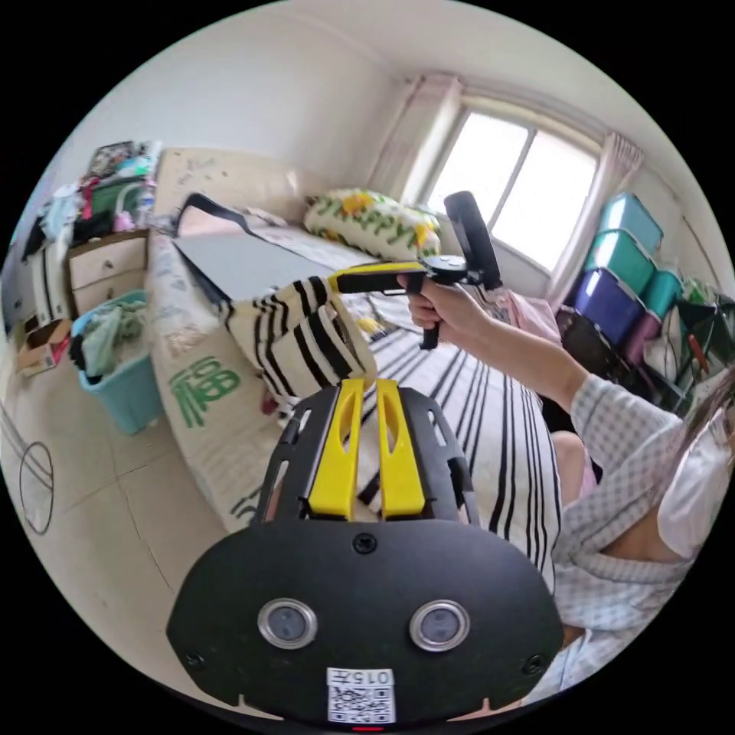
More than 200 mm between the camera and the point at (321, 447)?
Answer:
No.
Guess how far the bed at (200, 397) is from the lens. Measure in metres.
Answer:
0.225 m.
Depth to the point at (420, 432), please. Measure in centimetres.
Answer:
8.6 cm.
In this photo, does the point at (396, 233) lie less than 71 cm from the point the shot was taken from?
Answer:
No.
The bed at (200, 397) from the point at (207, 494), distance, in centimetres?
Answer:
12.1 cm.
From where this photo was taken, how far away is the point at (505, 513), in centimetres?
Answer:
21.4 cm.
